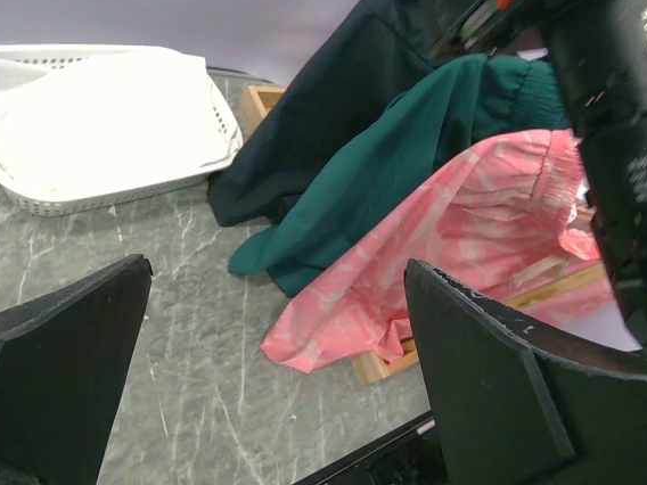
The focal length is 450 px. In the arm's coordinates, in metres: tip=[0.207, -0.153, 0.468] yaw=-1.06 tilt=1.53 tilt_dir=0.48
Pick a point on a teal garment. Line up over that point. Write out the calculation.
Teal garment: pixel (476, 98)
Where the gripper would land: (62, 451)
Gap right in the image ≈ 0.248 m
Gap up in the image ≈ 0.298 m
Image right, in the arm's axes = (cos(yaw), sin(yaw)) = (cos(-1.06), sin(-1.06)) = (0.489, -0.872)
Image up, in the arm's axes = (-sin(yaw), cos(yaw)) = (0.872, 0.489)
Move = gap right × image right + gap up × image up = 0.248 × (0.489, -0.872) + 0.298 × (0.872, 0.489) = (0.381, -0.071) m
New position = tip + move = (0.207, -0.153) + (0.381, -0.071) = (0.588, -0.224) m
Length of the move = √(0.381² + (-0.071)²) = 0.388 m
Lined up before the move (within 0.02 m)? 0.388 ≥ 0.02, so no
